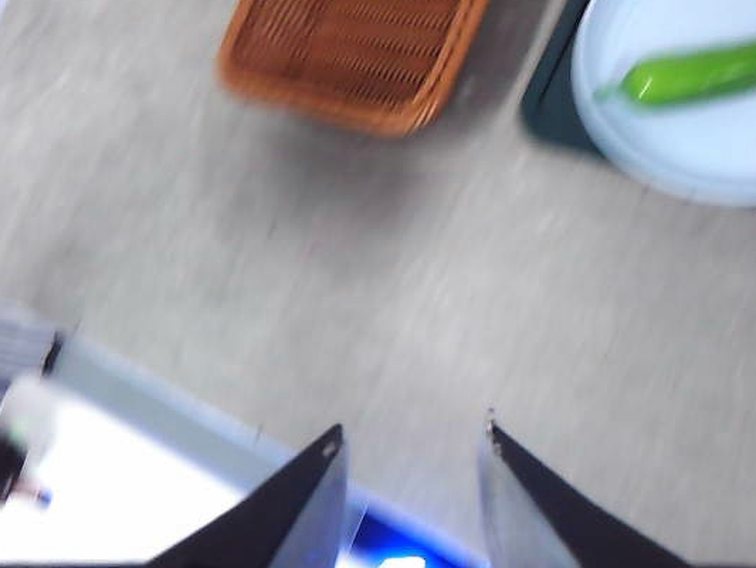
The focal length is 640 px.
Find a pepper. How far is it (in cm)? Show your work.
Position in the image: (673, 78)
Endpoints: (725, 47), (737, 91)
Apparent size = √((737 - 725)² + (91 - 47)²) = 46 px
Actual size ≈ 2.5 cm
Depth = focal length × actual size / apparent size = 640 × 2.5 / 46 = 34.8 cm
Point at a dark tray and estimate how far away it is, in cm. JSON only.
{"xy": [549, 110], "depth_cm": 42.1}
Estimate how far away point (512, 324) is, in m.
0.403
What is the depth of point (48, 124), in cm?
64.3
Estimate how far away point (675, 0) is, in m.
0.397
